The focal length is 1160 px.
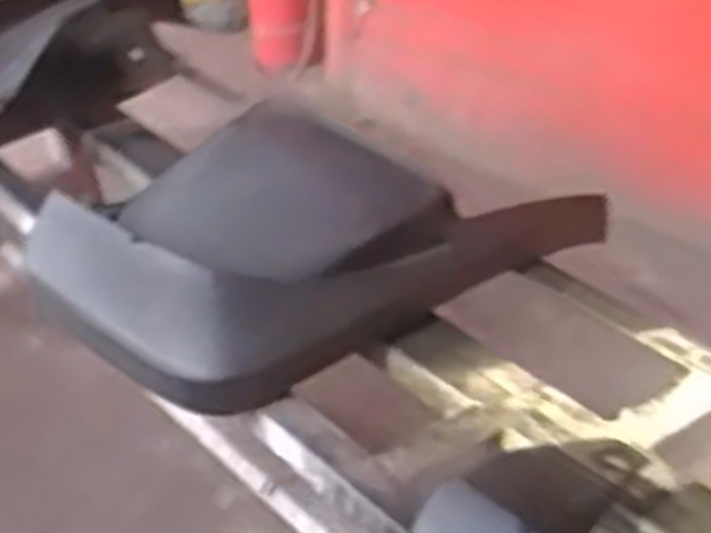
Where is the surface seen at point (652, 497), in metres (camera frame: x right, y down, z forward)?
(0.160, 0.126, 0.657)

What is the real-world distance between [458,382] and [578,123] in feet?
2.91

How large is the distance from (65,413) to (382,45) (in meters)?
0.74

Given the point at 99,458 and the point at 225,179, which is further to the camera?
the point at 99,458

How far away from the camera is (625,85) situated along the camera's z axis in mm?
1526

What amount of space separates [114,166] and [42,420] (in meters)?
0.40

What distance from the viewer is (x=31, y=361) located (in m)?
1.29

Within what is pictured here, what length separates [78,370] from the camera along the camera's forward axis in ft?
4.20

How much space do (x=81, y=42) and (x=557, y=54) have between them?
790mm

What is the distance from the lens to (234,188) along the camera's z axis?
0.82 m

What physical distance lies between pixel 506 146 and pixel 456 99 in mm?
100

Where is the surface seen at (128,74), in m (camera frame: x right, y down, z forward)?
(-0.193, -0.164, 0.978)

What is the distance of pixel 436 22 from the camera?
64.85 inches

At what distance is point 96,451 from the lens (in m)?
1.20

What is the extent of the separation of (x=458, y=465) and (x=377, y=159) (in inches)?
9.54

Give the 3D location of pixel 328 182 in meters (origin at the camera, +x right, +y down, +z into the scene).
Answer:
(-0.019, -0.057, 0.801)

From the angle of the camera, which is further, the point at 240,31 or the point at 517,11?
the point at 240,31

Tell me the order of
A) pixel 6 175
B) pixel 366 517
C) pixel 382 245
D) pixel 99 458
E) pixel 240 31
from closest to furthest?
pixel 366 517 < pixel 382 245 < pixel 6 175 < pixel 99 458 < pixel 240 31

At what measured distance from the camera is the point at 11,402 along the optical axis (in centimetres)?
125.1

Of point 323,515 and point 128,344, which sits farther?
point 323,515

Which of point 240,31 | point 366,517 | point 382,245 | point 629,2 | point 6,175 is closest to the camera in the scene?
point 366,517

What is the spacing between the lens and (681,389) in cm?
73.1

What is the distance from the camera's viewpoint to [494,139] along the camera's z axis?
5.283ft
